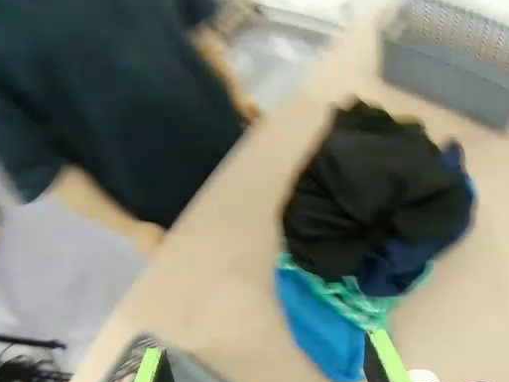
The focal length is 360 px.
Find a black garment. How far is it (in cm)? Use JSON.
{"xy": [377, 184], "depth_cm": 36.7}
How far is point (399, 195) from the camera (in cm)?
36.2
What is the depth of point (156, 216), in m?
0.683
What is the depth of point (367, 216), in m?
0.354
